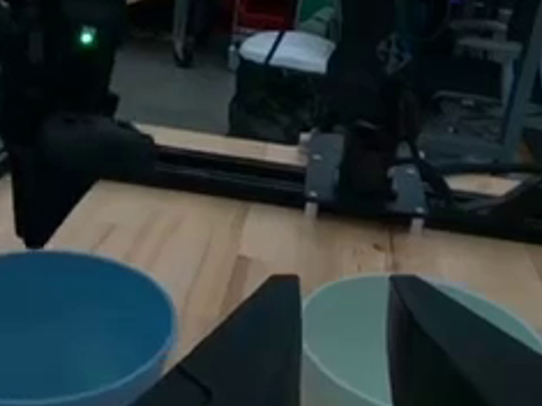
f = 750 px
Question: Say the depth of the spot at pixel column 63, row 282.
(a) 158mm
(b) 278mm
(c) 490mm
(d) 864mm
Answer: (c)

Question: Looking at this photo, what's the depth of the spot at pixel column 86, row 17?
(a) 268mm
(b) 409mm
(c) 625mm
(d) 955mm
Answer: (b)

Question: Range to the spot at pixel column 91, row 222?
(a) 1512mm
(b) 328mm
(c) 704mm
(d) 3245mm
Answer: (c)

Question: In this picture, how far from the camera is the spot at pixel column 245, row 367?
(a) 75mm
(b) 163mm
Answer: (a)

Question: need distance the spot at pixel column 524, row 287 to the spot at pixel column 245, row 367
(a) 997mm
(b) 661mm
Answer: (b)

